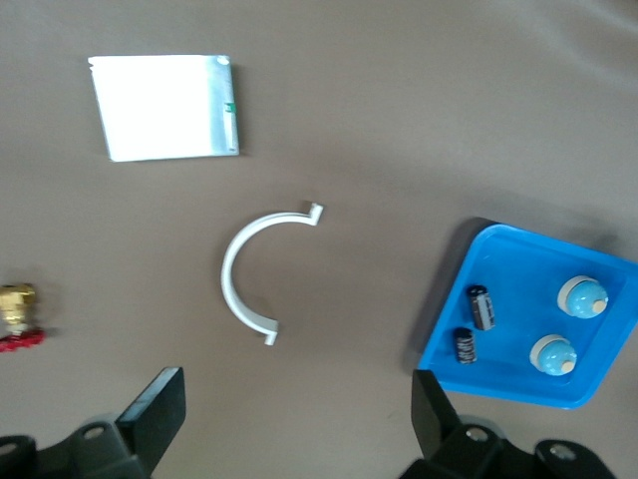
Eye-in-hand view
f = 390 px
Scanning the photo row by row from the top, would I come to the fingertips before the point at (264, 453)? yes
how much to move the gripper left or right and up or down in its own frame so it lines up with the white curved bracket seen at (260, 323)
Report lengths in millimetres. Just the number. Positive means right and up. [-71, -73]
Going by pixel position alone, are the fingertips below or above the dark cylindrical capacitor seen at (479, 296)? below
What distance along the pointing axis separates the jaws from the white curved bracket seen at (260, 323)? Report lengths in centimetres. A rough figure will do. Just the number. 34
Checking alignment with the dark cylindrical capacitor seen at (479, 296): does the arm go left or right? right
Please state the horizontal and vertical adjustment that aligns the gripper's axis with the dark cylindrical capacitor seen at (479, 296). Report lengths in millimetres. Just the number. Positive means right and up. [229, -44]
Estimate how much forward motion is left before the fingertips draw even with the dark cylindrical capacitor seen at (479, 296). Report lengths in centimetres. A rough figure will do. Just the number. 37
